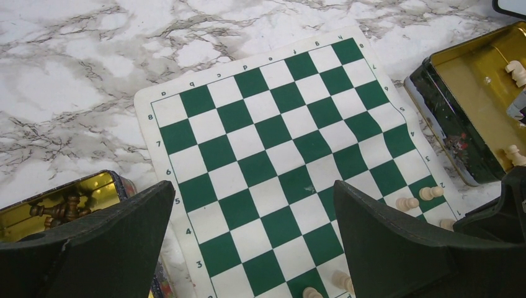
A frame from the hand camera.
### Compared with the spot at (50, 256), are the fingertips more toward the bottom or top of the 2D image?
The fingertips are closer to the top edge than the spot at (50, 256).

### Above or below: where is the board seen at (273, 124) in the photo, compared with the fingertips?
The board seen at (273, 124) appears above the fingertips in the photo.

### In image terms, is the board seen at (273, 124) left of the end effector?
no

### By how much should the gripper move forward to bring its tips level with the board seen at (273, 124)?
Something like 16.5 cm.

